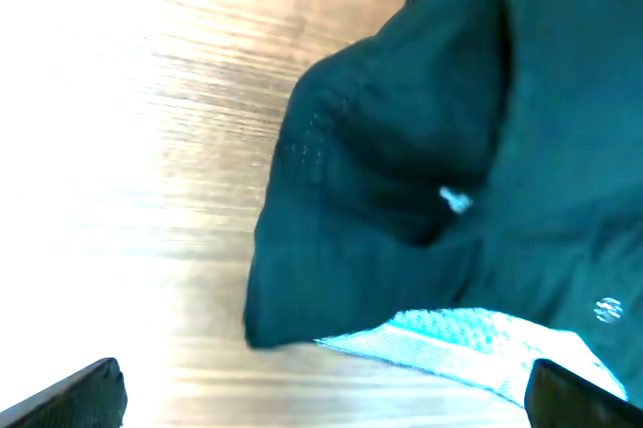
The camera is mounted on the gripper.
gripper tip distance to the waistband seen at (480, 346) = 7 inches
